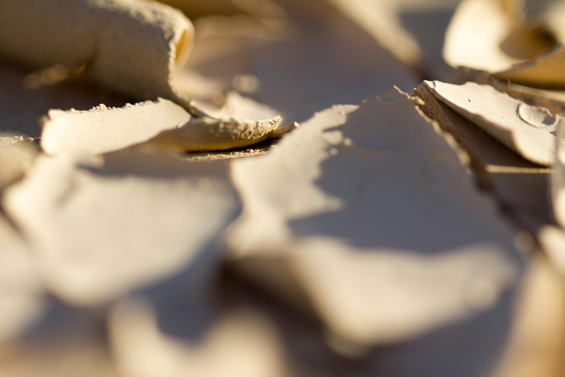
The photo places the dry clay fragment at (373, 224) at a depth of 3.5 inches.
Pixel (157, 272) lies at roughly 3.2 inches from the camera.
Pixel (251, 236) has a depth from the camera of 3.3 inches.
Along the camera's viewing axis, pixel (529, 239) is 3.4 inches out.
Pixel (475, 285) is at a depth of 3.2 inches.
